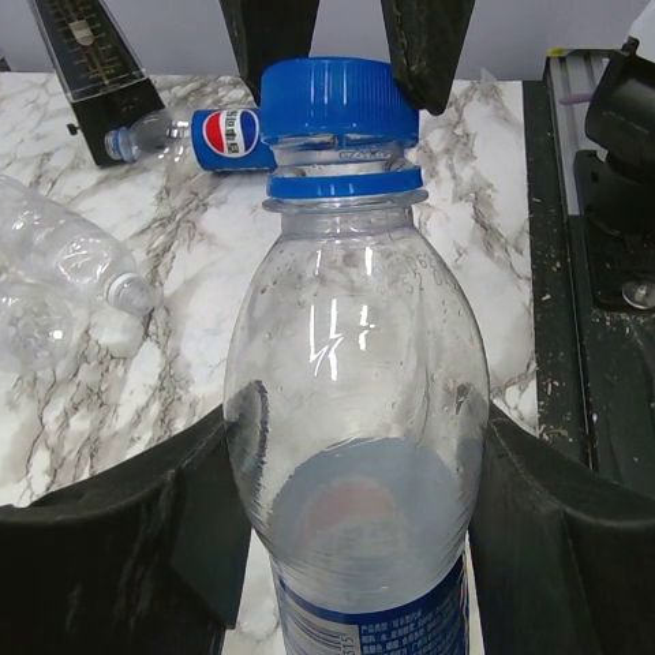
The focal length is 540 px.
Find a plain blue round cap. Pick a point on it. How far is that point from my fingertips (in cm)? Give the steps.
Where the fingertips would meet: at (362, 401), depth ≈ 14.9 cm
Plain blue round cap: at (341, 96), depth ≈ 8.7 cm
Forward = object depth - fingertip depth = 8.7 - 14.9 = -6.2 cm
Right of the fingertips ≈ -0.1 cm
Down from the fingertips ≈ -5.8 cm
Total distance = √(forward² + right² + down²) = √((-6.2)² + (-0.1)² + (-5.8)²) = 8.5 cm
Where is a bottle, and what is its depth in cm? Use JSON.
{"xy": [356, 381], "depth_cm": 9.8}
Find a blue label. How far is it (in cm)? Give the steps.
Pixel: (225, 135)
Opposite edges: (232, 110), (233, 170)
Span in pixels = √((233 - 232)² + (170 - 110)²) = 60 px
Actual span ≈ 5.4 cm
Distance = focal length · actual span / span in pixels = 540 · 5.4 / 60 = 48.6 cm
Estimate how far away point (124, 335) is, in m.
0.423
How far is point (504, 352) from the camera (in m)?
0.397
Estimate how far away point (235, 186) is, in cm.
53.2
